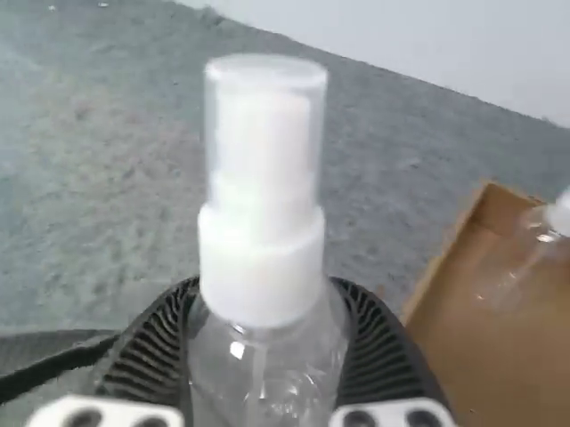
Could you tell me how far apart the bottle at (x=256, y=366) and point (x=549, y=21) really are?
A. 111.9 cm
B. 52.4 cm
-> B
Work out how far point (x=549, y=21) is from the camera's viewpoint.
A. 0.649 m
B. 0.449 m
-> B
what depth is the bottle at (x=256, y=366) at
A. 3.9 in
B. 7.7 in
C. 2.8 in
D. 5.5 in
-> A
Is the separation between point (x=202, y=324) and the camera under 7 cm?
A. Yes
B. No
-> B
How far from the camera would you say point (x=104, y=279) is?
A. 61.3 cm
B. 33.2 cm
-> B
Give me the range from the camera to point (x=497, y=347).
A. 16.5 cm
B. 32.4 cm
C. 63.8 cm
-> B
